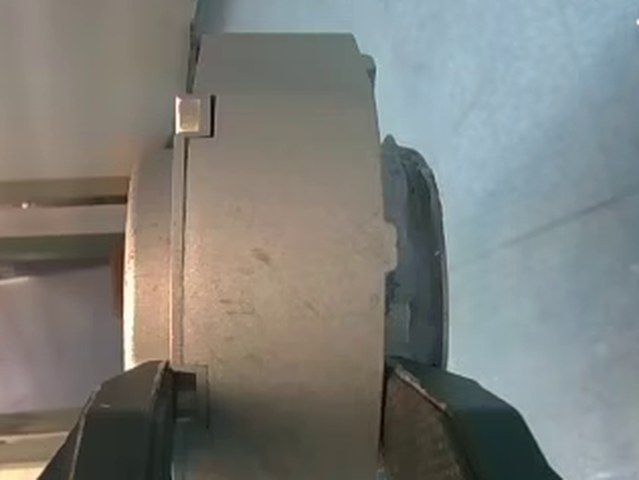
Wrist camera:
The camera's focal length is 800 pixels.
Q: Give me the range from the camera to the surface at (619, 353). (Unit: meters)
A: 0.202
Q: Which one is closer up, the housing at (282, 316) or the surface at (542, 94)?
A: housing at (282, 316)
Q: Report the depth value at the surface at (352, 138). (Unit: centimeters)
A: 10.4
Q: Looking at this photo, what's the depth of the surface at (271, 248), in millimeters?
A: 96
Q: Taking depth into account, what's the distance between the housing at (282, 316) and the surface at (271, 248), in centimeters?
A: 0.8
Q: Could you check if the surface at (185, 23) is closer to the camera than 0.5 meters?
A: Nope.
